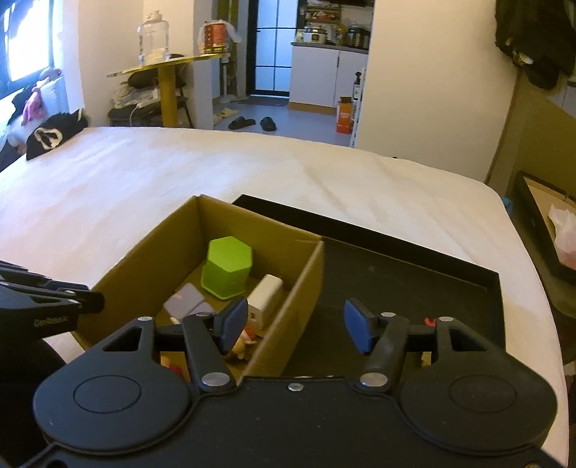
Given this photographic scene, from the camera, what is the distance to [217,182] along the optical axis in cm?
50.8

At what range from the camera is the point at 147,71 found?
1300 millimetres

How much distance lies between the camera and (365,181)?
0.551m

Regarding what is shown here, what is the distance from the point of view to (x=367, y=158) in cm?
64.5

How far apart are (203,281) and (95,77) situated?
169.5cm

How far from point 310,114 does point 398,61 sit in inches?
54.83

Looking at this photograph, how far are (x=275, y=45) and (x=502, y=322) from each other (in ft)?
10.876

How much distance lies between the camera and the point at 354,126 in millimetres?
1695

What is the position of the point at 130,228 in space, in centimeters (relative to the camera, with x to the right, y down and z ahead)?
(-27.5, -1.5, 38.4)

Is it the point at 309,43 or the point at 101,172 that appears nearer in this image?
the point at 101,172

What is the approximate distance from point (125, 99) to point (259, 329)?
1.709 meters

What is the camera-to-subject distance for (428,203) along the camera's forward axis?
19.74 inches

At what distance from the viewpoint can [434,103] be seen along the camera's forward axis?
1.233m

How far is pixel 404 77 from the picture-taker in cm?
120.6

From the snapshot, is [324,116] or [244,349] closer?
[244,349]

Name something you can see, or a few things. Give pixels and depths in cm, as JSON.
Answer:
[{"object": "flat black lid", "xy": [414, 273], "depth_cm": 34.0}]

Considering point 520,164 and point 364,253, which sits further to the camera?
point 520,164

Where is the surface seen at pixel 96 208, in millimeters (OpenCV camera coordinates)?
(-395, -58, 423)
